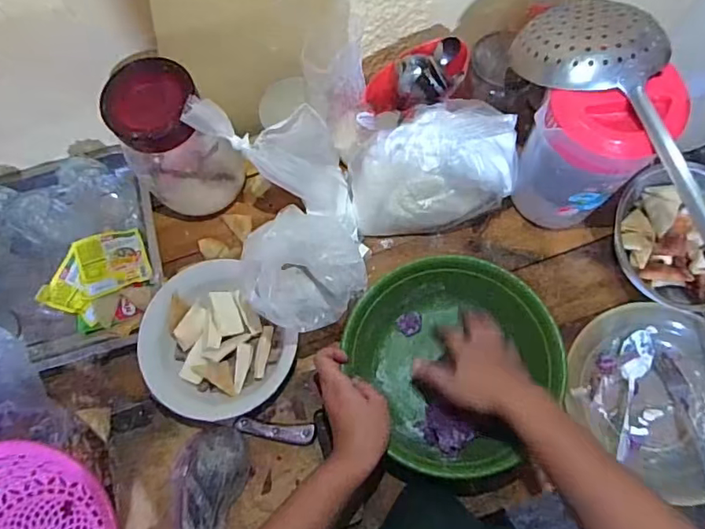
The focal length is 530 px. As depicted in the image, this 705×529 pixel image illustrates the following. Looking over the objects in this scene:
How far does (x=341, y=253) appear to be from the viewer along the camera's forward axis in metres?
0.580

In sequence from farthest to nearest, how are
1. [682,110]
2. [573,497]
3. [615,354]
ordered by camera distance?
1. [615,354]
2. [682,110]
3. [573,497]

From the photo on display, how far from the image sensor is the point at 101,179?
711mm

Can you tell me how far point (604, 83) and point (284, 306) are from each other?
15.27 inches

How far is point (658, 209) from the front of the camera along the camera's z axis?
0.628 metres

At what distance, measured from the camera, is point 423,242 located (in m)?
0.716

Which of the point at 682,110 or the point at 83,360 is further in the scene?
the point at 83,360

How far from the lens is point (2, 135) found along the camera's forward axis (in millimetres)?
685

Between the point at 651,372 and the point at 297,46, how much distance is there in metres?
0.586

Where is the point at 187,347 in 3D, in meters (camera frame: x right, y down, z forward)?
(-0.202, 0.102, 0.645)

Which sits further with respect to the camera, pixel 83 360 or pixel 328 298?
pixel 83 360

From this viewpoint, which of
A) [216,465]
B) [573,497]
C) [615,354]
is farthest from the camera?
[615,354]

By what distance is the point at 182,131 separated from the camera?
0.566 metres

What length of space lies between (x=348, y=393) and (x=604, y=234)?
1.337 feet

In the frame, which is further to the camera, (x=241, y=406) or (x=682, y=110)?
(x=241, y=406)

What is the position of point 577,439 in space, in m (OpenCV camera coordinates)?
(0.201, 0.156, 0.470)

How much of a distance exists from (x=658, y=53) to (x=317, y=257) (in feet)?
1.268

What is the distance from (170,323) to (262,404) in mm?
151

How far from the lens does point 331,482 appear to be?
19.60 inches

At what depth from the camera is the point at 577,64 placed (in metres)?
0.497

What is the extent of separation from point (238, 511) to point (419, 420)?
234 millimetres

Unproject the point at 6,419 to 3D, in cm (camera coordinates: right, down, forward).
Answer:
(-39.3, 17.7, 59.8)

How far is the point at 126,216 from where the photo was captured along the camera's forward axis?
748mm
